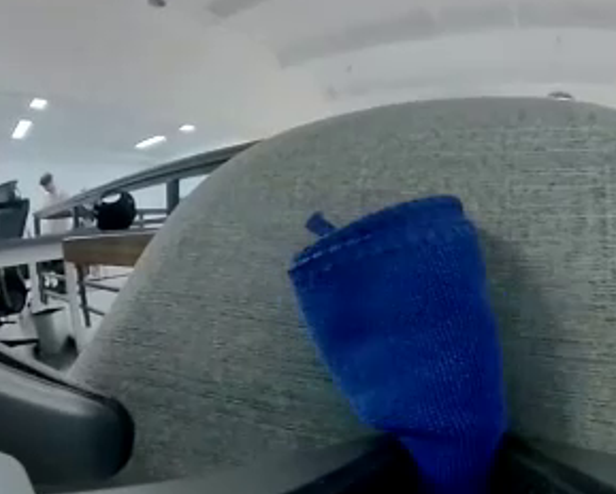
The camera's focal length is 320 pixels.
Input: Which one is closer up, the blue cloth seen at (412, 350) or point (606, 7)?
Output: the blue cloth seen at (412, 350)
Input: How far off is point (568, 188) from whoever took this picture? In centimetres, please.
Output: 7.4 centimetres
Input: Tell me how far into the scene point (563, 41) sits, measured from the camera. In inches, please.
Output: 124.0 inches
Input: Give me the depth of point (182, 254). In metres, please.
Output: 0.155 metres
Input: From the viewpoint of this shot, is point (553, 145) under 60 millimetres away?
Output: nope
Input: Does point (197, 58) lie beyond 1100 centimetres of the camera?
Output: nope
